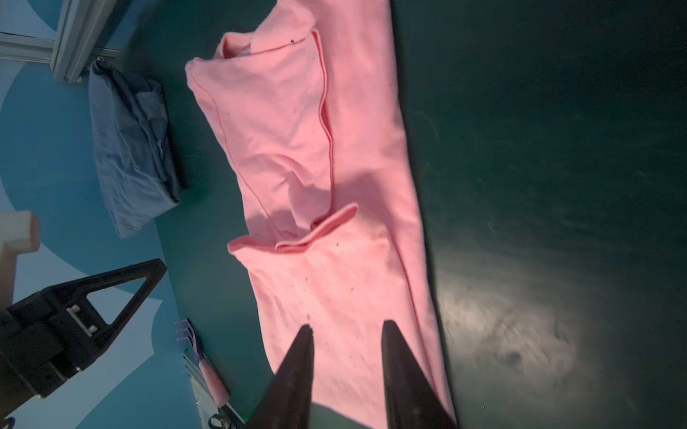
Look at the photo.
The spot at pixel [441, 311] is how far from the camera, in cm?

Maybe 18.0 cm.

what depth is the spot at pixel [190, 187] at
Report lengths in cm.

About 39.4 cm.

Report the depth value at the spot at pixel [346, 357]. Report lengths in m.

0.229 m.

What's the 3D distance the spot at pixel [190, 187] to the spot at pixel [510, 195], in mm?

Straight line: 428 mm.

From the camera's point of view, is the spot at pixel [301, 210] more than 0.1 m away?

Yes

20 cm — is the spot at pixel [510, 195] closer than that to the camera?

Yes

